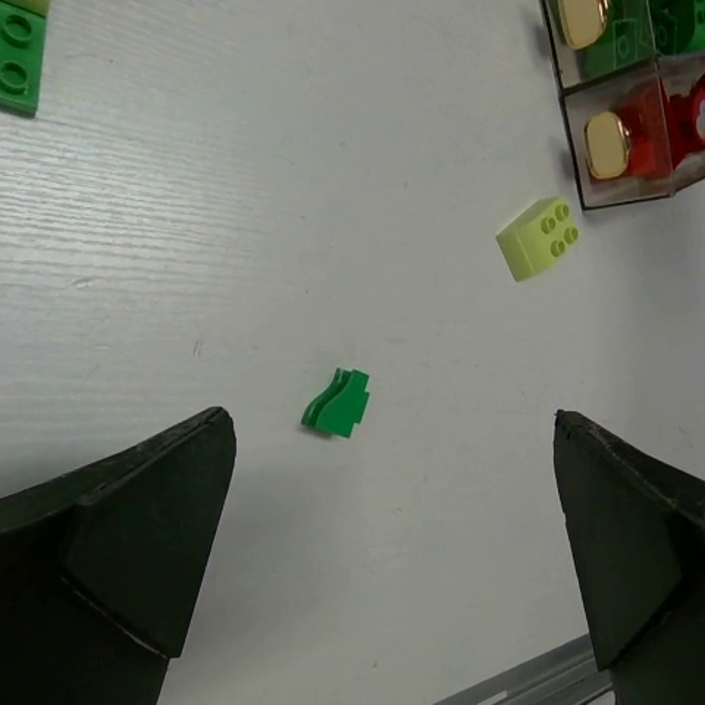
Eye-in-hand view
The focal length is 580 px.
Operator: How should I move, left or right, to get my gripper in line with the loose brick? Format: JSON
Robot: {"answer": "right"}
Operator: Along the gripper's forward direction, how far do the fingertips have left to the loose brick? (in metres) Format: JSON
Robot: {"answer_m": 0.192}
